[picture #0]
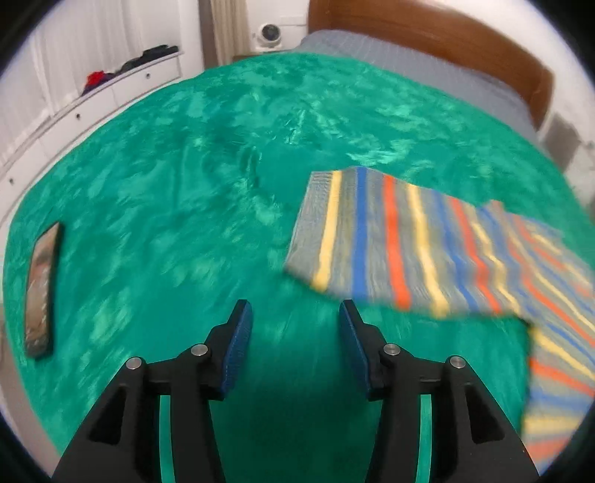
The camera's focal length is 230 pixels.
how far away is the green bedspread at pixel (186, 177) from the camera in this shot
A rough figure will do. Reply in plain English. Around 7 in.
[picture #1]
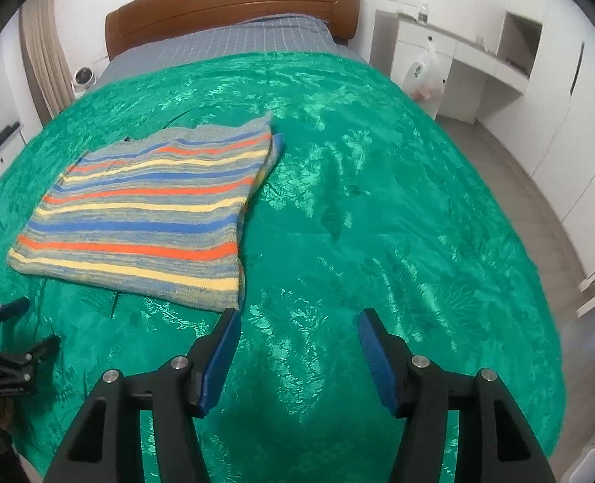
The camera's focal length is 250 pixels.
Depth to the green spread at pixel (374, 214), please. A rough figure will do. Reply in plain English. The camera is 9 in from the green spread at pixel (374, 214).
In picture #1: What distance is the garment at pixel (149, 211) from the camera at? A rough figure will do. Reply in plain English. The camera is 9 in from the garment at pixel (149, 211).
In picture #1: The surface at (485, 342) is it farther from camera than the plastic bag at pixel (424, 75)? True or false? False.
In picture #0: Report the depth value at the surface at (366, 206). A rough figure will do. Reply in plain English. It's about 6 in away.
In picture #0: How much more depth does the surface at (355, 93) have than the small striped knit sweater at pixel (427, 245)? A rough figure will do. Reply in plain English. The surface at (355, 93) is 8 in farther back.
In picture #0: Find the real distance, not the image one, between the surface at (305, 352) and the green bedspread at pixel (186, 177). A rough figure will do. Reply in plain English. My estimate is 7 in.
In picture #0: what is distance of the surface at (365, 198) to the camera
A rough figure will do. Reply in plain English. About 7 in.
